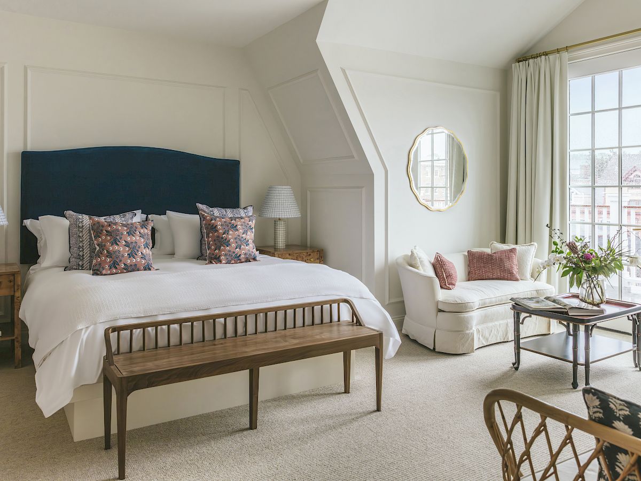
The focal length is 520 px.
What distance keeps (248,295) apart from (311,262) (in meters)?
2.05

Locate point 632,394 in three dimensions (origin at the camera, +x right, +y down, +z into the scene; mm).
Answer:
(1848, 909, 3072)

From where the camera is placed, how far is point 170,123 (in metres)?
4.60

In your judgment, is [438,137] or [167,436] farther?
[438,137]

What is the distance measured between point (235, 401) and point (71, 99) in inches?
112

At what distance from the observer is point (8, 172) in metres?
3.95

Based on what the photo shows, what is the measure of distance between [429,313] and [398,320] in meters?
0.68

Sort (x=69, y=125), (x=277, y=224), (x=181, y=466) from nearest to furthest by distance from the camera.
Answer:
(x=181, y=466)
(x=69, y=125)
(x=277, y=224)

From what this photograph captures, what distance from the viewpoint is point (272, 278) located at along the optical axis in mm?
3100

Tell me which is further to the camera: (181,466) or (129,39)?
(129,39)

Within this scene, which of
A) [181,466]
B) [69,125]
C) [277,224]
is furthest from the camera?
[277,224]

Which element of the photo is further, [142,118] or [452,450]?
[142,118]

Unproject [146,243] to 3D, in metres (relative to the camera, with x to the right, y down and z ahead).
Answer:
(-1.18, 0.02, 3.53)

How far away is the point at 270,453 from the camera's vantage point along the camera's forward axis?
7.78ft

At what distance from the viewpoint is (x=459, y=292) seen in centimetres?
397

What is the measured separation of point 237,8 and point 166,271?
6.70ft

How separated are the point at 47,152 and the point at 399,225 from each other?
9.59ft

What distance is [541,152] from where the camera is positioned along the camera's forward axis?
16.0 feet

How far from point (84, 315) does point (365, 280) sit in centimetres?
256

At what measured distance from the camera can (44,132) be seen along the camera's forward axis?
407 cm

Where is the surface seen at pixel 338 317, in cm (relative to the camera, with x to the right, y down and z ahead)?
(11, 46, 309)

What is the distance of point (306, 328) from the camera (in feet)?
9.59

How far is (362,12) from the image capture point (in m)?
3.95
